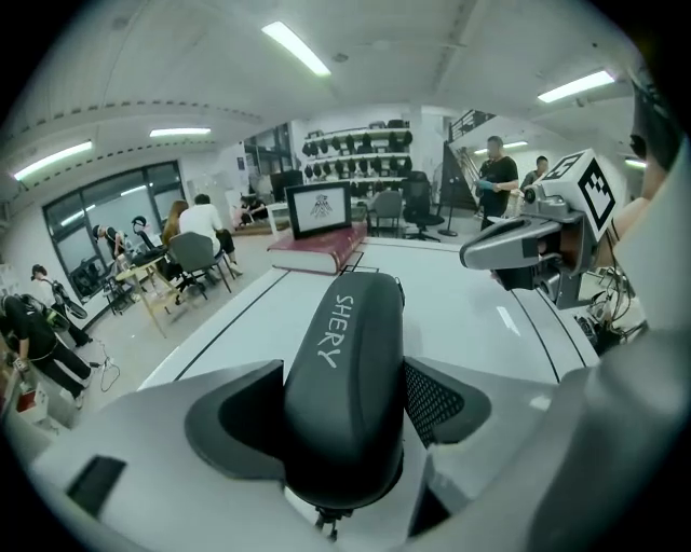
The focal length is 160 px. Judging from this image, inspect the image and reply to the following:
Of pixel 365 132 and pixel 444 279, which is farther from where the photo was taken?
pixel 365 132

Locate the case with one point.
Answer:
[346,356]

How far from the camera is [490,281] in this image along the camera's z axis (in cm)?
24.4

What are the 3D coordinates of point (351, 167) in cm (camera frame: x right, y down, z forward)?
(11.4, -195.5, 258.1)

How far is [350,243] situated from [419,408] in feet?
0.995

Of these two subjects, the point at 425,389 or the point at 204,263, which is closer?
the point at 425,389

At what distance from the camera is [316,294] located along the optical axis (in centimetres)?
25.3

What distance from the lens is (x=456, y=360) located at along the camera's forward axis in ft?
0.459

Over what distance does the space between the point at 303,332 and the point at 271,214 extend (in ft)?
9.216

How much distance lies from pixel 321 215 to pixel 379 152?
2859mm

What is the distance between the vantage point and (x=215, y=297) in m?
1.618

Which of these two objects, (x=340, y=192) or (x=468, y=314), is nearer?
(x=468, y=314)

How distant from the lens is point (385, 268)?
30.8 centimetres

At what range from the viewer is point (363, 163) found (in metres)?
2.484

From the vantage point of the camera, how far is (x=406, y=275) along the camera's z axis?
0.285 meters

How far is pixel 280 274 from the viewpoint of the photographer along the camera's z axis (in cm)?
31.7

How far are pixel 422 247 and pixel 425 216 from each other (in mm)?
2337

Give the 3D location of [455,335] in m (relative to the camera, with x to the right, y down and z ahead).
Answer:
(0.131, 0.070, 0.166)
